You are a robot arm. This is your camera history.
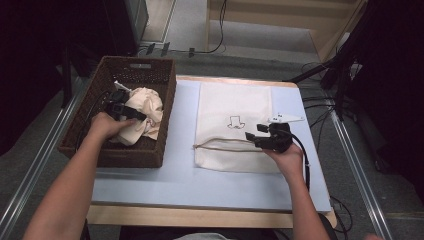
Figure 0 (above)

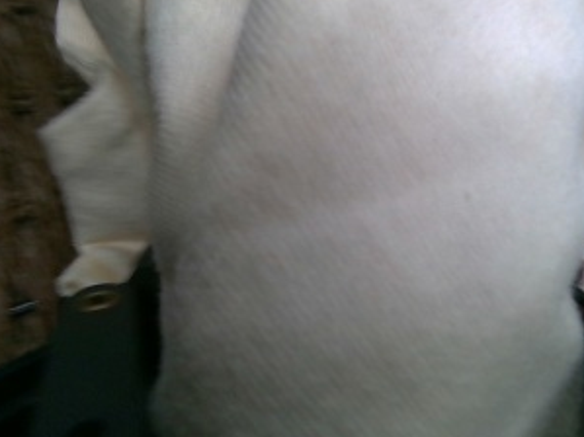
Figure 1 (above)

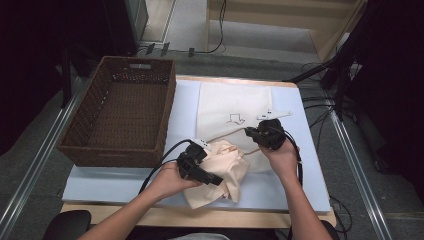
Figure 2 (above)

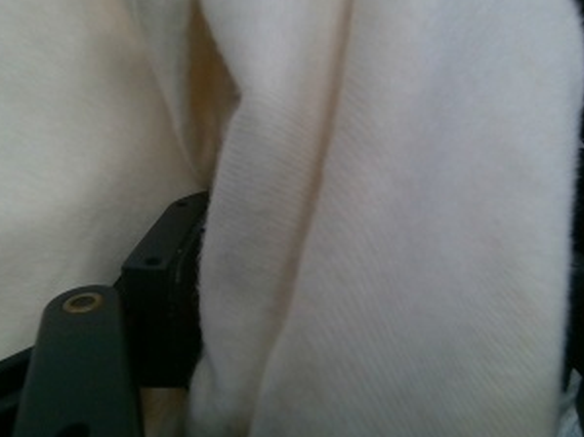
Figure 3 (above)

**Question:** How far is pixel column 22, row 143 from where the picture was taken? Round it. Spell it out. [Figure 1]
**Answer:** ten centimetres

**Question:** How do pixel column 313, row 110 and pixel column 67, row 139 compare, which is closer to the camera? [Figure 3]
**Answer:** pixel column 313, row 110

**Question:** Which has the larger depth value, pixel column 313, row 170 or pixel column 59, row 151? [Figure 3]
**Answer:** pixel column 59, row 151

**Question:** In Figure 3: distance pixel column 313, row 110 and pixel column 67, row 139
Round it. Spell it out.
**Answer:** eight centimetres

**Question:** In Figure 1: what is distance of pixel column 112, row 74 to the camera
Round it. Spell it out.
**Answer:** nine centimetres

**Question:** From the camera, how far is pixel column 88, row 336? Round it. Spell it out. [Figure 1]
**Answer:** seven centimetres

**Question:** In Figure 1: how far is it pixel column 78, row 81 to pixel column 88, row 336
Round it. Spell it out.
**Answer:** seven centimetres

